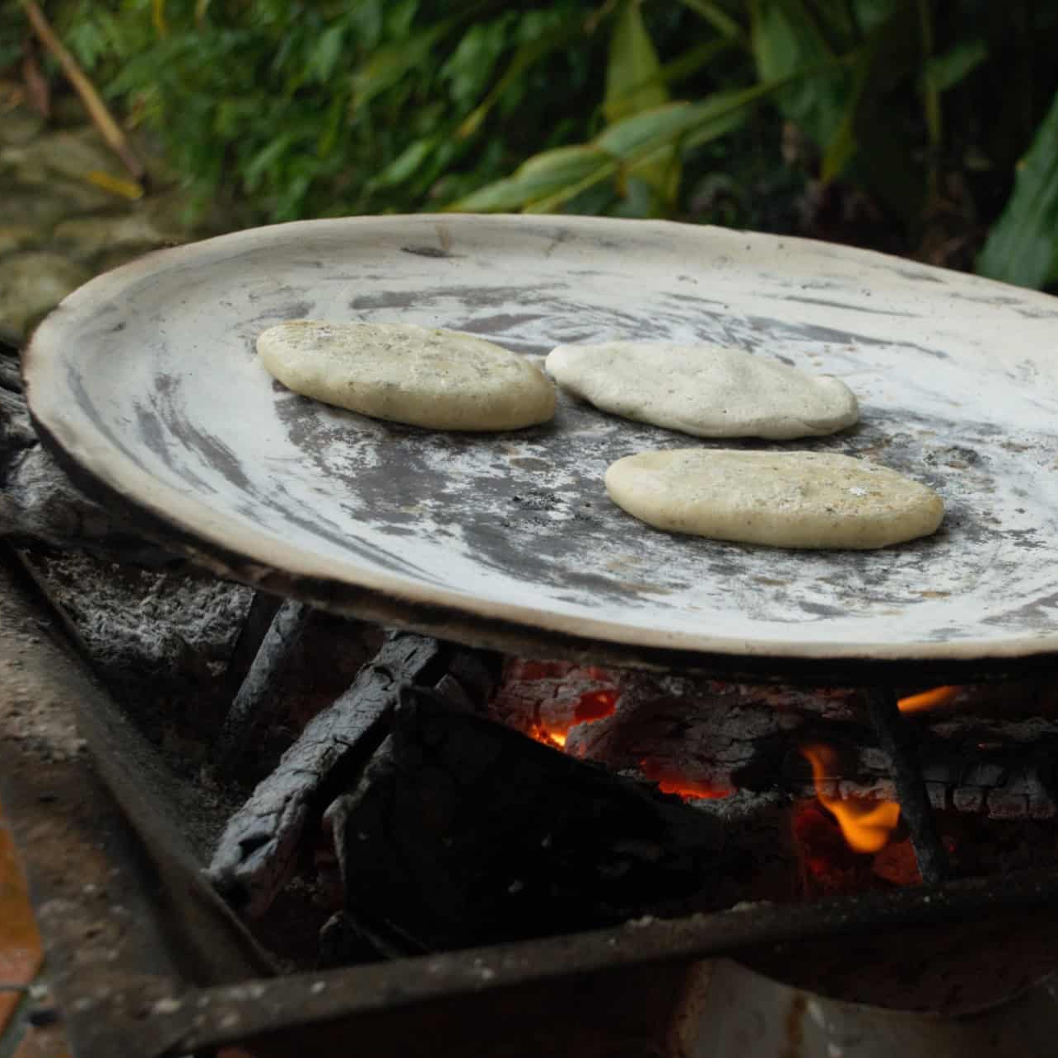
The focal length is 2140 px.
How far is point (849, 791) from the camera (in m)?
0.897
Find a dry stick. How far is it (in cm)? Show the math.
Position in the image: (310, 778)
Edge pixels: (225, 896), (415, 636)
Size in pixels = √((415 - 225)² + (896 - 636)²) = 322 px
True size ≈ 12.4 cm
Distance = focal length × true size / size in pixels = 2140 × 12.4 / 322 = 82.4 cm
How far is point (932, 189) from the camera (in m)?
1.594
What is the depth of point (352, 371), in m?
0.874
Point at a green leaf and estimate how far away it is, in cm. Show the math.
Position in the image: (616, 154)
Edge pixels: (445, 207), (777, 87)
Size in pixels = √((777 - 445)² + (207 - 87)²) = 353 px
True size ≈ 25.2 cm
Distance = focal length × true size / size in pixels = 2140 × 25.2 / 353 = 152.8 cm
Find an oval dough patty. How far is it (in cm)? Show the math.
Position in the image: (776, 499)
Edge pixels: (608, 482), (939, 511)
Size in pixels = √((939 - 608)² + (511 - 482)²) = 332 px
True size ≈ 13.2 cm
Distance = focal length × true size / size in pixels = 2140 × 13.2 / 332 = 85.1 cm
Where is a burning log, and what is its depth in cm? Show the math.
Position in the image: (506, 837)
Edge pixels: (326, 818), (719, 859)
Size in pixels = √((719 - 326)² + (859 - 818)²) = 395 px
True size ≈ 14.5 cm
Distance = focal length × true size / size in pixels = 2140 × 14.5 / 395 = 78.6 cm
